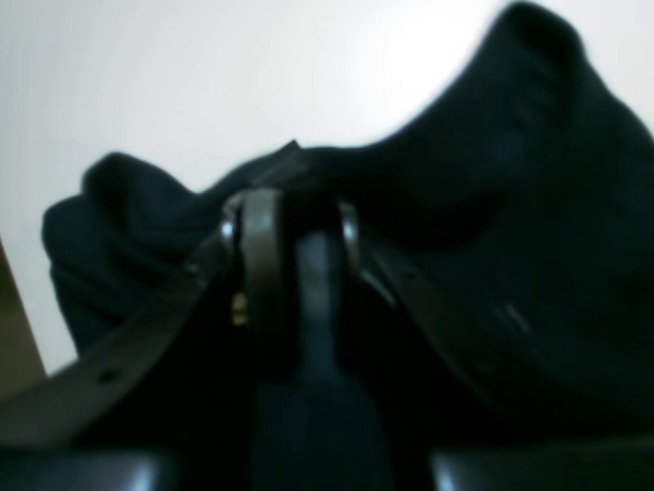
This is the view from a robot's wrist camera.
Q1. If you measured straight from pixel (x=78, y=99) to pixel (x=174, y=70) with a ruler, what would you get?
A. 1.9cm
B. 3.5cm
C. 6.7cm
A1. C. 6.7cm

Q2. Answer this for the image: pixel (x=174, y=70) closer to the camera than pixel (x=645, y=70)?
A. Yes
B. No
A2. B. No

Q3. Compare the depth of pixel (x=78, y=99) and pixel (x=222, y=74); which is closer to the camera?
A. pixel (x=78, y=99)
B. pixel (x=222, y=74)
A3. B. pixel (x=222, y=74)

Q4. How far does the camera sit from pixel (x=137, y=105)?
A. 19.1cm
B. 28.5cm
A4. A. 19.1cm

